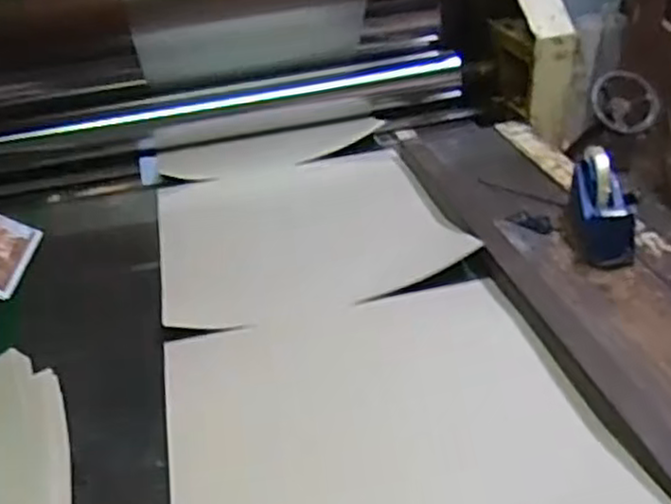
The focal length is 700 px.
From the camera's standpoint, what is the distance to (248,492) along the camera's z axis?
2.398 ft

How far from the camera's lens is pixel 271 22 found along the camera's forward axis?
1.379m

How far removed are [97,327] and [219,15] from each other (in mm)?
724

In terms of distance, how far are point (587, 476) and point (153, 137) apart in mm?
1141

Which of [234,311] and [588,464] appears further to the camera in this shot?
[234,311]

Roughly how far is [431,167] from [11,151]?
2.783 ft

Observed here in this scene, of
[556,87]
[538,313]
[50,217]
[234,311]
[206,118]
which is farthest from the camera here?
[206,118]

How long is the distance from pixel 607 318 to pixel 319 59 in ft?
2.686

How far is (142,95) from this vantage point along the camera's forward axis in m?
1.419

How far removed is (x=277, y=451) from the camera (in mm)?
763

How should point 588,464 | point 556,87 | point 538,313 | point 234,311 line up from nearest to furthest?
point 588,464, point 538,313, point 234,311, point 556,87

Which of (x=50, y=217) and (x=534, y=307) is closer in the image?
(x=534, y=307)

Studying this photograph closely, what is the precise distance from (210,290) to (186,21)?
597 millimetres

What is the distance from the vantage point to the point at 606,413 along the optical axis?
73.0cm

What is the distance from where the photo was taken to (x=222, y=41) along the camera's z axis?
54.34 inches

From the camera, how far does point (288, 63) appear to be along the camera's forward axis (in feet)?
4.759

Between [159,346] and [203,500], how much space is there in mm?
239

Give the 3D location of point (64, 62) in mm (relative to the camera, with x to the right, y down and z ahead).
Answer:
(-528, -370, 1345)

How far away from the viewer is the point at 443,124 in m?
1.466

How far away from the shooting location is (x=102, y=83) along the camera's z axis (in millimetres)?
1394

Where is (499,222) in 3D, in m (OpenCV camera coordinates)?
(0.251, -0.046, 1.098)

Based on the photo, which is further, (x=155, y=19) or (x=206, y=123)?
(x=206, y=123)

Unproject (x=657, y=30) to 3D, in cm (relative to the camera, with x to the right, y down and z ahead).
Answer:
(104.9, -72.4, 234.7)
